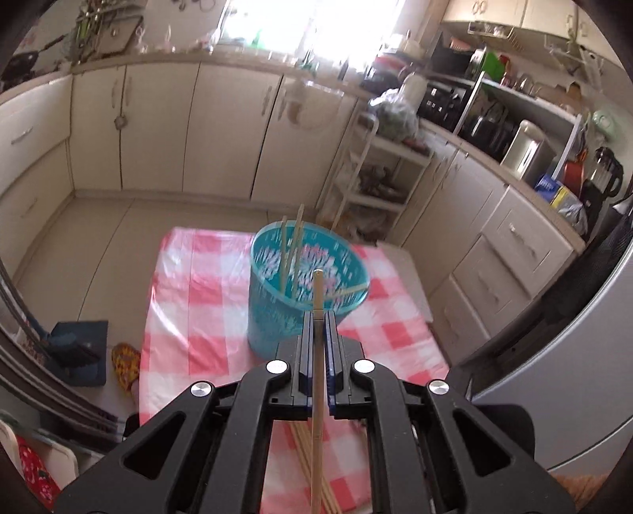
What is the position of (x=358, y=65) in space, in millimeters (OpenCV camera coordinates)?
(297, -1312, 1267)

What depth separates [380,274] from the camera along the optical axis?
53.4 cm

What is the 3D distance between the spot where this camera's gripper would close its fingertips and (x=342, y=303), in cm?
12.7

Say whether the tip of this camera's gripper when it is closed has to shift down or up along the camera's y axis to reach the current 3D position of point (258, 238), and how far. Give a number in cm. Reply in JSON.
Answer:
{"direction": "up", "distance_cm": 5.4}

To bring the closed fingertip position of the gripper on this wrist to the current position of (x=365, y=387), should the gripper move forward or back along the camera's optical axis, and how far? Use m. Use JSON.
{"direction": "back", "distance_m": 0.062}

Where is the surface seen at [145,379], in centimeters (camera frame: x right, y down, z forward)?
(-21.1, 15.3, 22.1)

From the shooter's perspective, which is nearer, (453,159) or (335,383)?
(335,383)

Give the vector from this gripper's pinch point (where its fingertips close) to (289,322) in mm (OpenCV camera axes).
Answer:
(-25, 31, 106)

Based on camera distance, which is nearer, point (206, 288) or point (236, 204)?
point (206, 288)

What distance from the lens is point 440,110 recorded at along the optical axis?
42.69 inches

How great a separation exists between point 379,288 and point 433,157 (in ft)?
2.801

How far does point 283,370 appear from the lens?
73mm

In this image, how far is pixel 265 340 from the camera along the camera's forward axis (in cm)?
27.7

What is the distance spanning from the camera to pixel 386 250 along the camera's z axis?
93.0cm

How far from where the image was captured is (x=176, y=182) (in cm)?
104.2

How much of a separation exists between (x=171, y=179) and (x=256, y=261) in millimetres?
1083

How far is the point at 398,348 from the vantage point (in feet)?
1.296

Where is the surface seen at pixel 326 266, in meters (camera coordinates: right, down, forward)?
(0.016, 0.012, 0.318)

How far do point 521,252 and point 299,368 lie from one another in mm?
860

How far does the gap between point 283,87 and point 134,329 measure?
1099 millimetres

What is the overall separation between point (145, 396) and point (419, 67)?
70.96 inches

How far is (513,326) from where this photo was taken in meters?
0.641

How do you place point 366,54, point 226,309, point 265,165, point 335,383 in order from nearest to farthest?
point 335,383 < point 226,309 < point 265,165 < point 366,54

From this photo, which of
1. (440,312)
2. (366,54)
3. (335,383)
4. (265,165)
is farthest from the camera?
(366,54)

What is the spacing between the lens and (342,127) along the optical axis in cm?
104.4

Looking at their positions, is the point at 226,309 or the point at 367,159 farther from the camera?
the point at 367,159

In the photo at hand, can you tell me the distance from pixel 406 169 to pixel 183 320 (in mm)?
1220
